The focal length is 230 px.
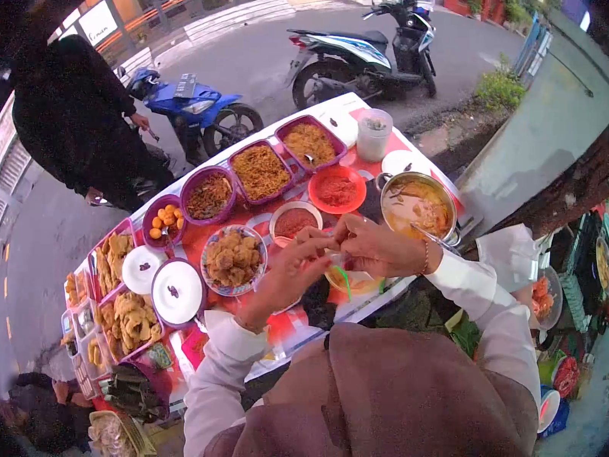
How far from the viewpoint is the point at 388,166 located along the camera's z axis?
0.923 metres

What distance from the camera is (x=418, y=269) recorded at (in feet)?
0.950

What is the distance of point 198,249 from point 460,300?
80.9 centimetres

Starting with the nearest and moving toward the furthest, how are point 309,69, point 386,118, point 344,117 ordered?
1. point 386,118
2. point 344,117
3. point 309,69

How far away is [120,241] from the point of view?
2.545ft

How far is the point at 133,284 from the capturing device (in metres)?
0.688

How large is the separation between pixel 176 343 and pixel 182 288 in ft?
0.714

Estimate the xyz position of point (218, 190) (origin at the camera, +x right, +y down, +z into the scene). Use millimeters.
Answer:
(-307, -136, 785)

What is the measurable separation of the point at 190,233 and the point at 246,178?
0.307 m

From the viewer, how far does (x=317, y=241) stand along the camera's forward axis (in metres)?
0.327

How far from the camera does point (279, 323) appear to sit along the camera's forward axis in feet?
2.254

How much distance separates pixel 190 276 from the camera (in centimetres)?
67.7

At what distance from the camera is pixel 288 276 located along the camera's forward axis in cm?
31.5

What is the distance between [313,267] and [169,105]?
1.227 meters

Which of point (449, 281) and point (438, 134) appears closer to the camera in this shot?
point (449, 281)

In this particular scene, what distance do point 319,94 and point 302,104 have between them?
174mm

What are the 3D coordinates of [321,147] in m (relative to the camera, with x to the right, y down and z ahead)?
(0.063, -0.313, 0.861)

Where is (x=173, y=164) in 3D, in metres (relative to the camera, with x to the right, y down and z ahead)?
(-0.939, -0.466, 1.445)

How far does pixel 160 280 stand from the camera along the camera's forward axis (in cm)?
67.3

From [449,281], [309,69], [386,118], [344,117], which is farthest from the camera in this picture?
[309,69]

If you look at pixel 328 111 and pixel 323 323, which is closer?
pixel 323 323

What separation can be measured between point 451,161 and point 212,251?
8.204 feet

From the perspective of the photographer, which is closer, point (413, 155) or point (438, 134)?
point (413, 155)
